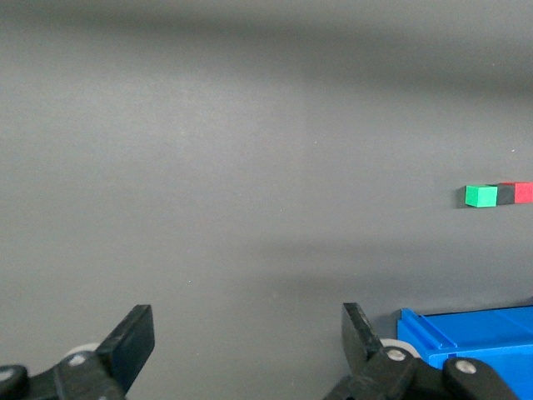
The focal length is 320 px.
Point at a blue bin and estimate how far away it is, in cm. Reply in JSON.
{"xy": [495, 337], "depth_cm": 52.9}
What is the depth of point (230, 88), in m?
0.56
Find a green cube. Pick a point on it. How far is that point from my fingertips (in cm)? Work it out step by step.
Where the fingertips would meet: pixel (248, 325), depth ≈ 16.4 cm
Green cube: pixel (480, 196), depth ≈ 57.2 cm
Forward = object depth − fingertip depth = 57.2 − 16.4 = 40.8 cm
Right of the fingertips ≈ 38.7 cm
Down from the fingertips ≈ -7.5 cm
Total distance = √(forward² + right² + down²) = √(40.8² + 38.7² + (-7.5)²) = 56.7 cm
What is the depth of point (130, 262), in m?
0.58
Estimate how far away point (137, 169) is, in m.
0.57
